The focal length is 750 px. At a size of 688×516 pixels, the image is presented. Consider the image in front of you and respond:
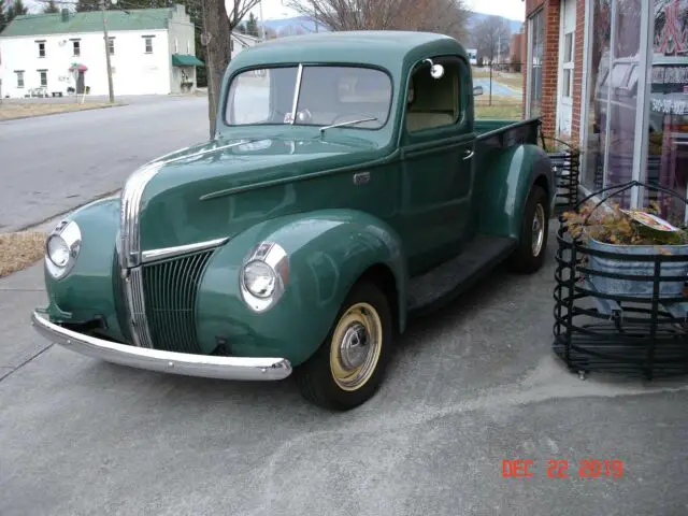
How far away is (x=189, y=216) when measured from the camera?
3.71 meters

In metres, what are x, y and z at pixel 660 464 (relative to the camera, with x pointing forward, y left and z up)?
(3.33, -1.40, -0.91)

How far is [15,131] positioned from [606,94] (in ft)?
64.6

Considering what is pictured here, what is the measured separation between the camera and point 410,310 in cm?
439

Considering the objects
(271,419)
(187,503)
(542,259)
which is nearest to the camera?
(187,503)

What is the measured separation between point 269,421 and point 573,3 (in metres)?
8.63

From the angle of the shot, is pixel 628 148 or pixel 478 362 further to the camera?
pixel 628 148

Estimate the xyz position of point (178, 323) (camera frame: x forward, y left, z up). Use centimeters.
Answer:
(368, 81, -32)

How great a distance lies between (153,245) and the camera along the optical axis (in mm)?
3688

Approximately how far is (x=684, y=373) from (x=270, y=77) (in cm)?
313

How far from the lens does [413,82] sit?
492 cm

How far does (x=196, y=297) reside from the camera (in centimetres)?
361

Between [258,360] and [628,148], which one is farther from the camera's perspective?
[628,148]

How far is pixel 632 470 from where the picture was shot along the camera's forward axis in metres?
3.29

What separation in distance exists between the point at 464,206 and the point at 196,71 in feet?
229

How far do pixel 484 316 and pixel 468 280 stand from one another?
20.2 inches

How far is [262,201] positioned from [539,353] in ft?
6.60

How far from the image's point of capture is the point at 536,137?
714 cm

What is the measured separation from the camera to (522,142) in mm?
6723

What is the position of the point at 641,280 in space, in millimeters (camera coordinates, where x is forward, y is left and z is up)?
(3900, -1539, -114)

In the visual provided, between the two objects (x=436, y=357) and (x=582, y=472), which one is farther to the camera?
(x=436, y=357)

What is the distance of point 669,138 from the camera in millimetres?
6023

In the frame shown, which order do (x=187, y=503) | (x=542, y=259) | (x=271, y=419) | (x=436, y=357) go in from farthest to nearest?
(x=542, y=259) → (x=436, y=357) → (x=271, y=419) → (x=187, y=503)
